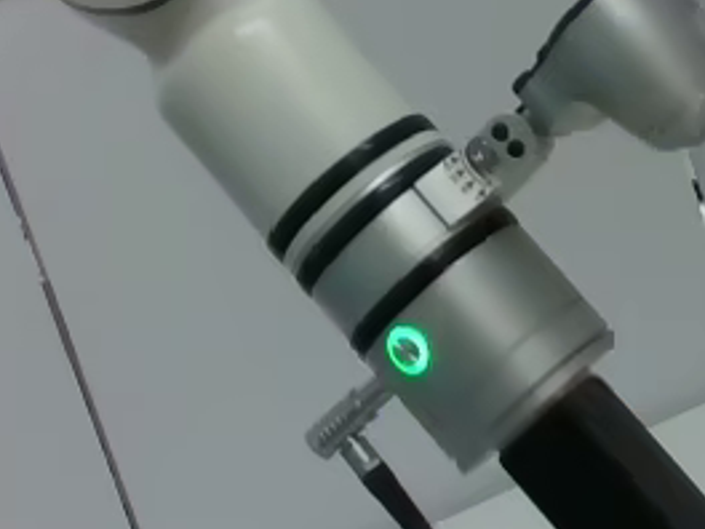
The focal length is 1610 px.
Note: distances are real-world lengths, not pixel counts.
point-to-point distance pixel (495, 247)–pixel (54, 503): 21.0 inches
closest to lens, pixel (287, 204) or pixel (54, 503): pixel (287, 204)
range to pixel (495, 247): 16.9 inches
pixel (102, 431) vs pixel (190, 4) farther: pixel (102, 431)
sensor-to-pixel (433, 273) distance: 16.7 inches
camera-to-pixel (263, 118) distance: 17.3 inches
